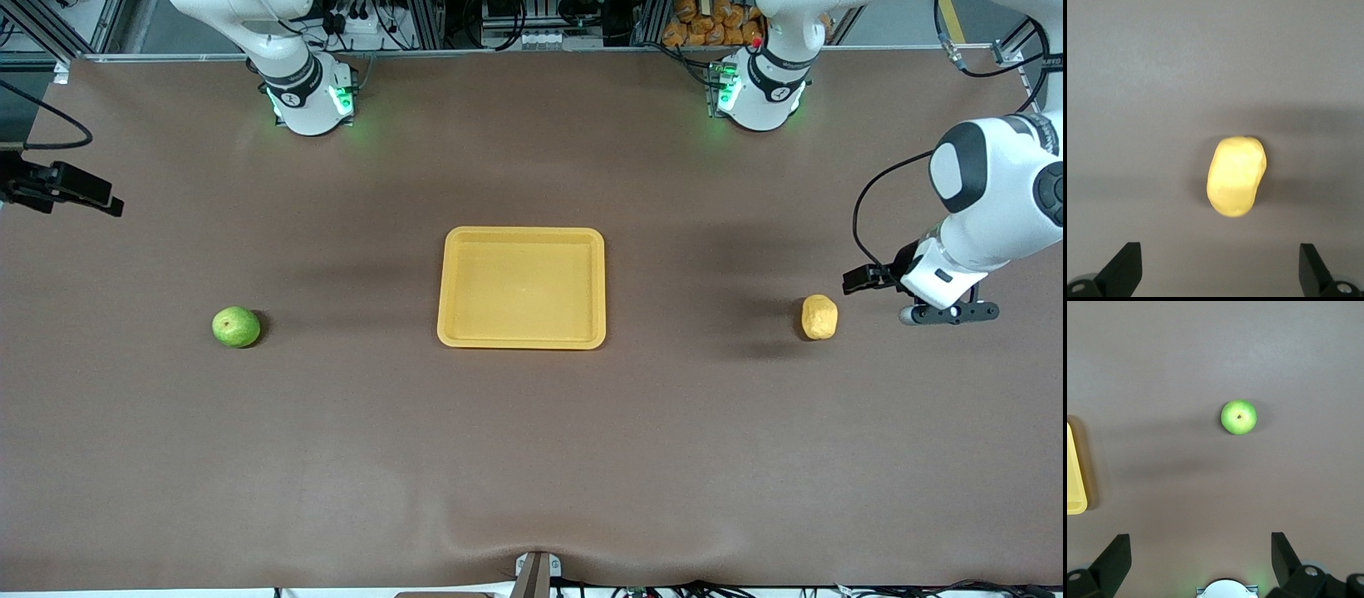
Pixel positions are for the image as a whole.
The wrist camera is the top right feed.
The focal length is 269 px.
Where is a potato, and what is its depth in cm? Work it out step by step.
Position in the image: (1236, 175)
Edges: (1222, 215), (1247, 137)
Apparent size = √((1247 − 1222)² + (215 − 137)²) = 82 px
Physical size ≈ 8.9 cm
Depth = focal length × physical size ÷ apparent size = 269 × 8.9 ÷ 82 = 29.2 cm
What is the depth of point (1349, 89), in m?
0.298
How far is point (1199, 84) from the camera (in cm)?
30.0
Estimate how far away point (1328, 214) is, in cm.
33.4
